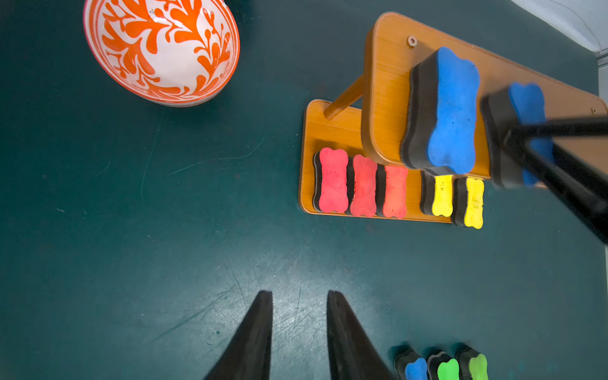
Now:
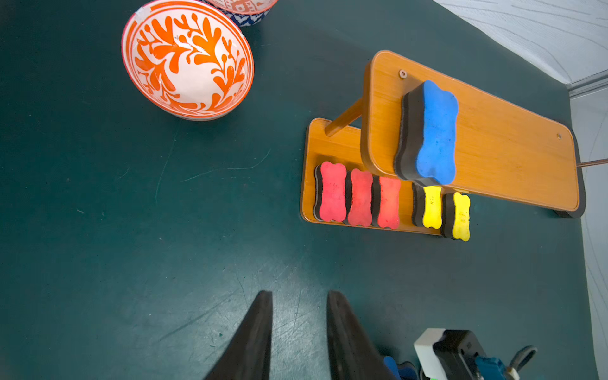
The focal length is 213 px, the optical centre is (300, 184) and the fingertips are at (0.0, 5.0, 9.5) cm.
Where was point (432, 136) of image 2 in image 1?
[447, 116]
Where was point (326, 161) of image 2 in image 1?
[325, 147]
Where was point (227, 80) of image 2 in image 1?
[213, 60]
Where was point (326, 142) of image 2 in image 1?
[326, 126]
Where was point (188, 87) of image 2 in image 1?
[169, 69]
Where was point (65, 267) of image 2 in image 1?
[49, 270]
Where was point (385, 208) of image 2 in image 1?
[391, 196]
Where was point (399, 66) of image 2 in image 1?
[408, 31]
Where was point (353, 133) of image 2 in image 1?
[355, 115]
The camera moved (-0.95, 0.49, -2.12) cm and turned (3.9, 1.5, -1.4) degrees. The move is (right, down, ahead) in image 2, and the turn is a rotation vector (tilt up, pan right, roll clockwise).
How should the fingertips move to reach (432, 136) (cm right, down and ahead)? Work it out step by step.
Match in image 1: (447, 116)
Lens distortion: small
With the camera's turn undone = (447, 116) rotated by (-3.9, -1.5, 1.4) degrees = (438, 136)
Shift in x = 438 − 432 = 6 px, too small to triangulate
Depth by eye ≈ 15.0 cm
Right of the camera ≈ 9.3 cm
Down from the camera ≈ -3.1 cm
Offset = (right, down, depth) − fingertips = (9.3, -3.1, 15.0) − (0.0, 5.0, 9.5) = (9.3, -8.1, 5.5) cm
Between the fingers? no
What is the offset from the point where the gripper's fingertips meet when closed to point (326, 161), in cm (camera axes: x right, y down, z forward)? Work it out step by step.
Match in image 1: (325, 147)
Lens distortion: small
With the camera's turn undone = (325, 147) rotated by (-3.9, -1.5, 1.4) degrees = (320, 162)
Shift in x = 320 − 326 = -6 px, too small to triangulate
Depth by eye ≈ 29.5 cm
Right of the camera ≈ 3.5 cm
Down from the camera ≈ -3.0 cm
Offset = (right, down, depth) − fingertips = (3.5, -3.0, 29.5) − (0.0, 5.0, 9.5) = (3.5, -8.0, 20.0) cm
Between the fingers? no
